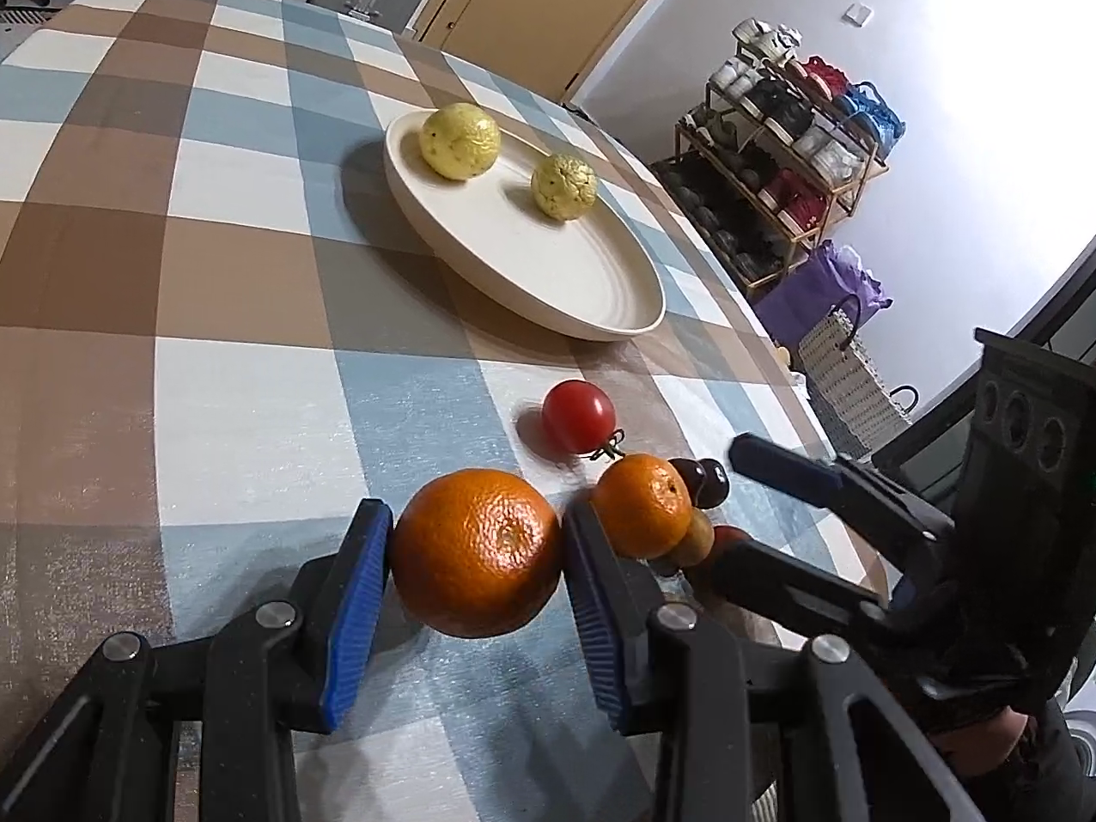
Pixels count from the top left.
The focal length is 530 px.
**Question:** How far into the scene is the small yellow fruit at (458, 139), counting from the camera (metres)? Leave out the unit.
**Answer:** 0.316

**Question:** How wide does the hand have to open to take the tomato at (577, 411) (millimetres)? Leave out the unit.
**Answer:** 34

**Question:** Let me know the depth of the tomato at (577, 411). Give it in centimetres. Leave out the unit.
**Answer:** 23.3

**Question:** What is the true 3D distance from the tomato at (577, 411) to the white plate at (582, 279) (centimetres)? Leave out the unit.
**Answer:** 16.3

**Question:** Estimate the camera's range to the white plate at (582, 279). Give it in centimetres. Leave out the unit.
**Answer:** 36.9

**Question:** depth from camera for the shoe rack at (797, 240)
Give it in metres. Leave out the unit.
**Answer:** 1.576

